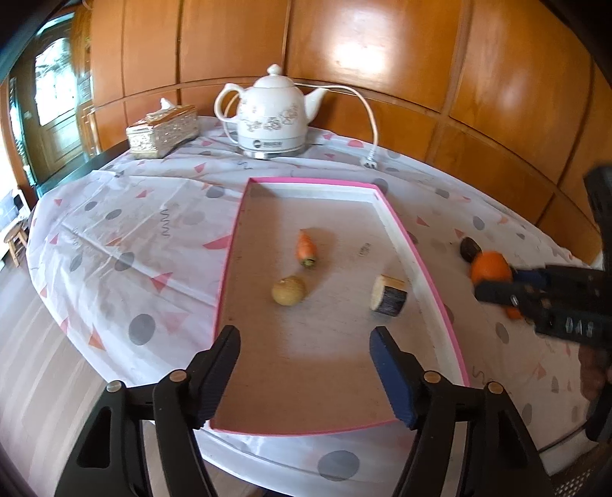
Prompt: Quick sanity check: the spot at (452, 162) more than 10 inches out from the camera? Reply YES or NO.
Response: YES.

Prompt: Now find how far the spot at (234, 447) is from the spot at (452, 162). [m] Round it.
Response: ~0.64 metres

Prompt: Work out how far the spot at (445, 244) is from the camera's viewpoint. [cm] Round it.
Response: The depth is 31 centimetres.

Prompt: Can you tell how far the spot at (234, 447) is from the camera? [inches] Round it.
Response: Around 5 inches.

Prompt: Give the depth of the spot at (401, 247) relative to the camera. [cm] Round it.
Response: It's 26 centimetres away.

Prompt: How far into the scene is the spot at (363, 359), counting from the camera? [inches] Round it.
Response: The depth is 7 inches.

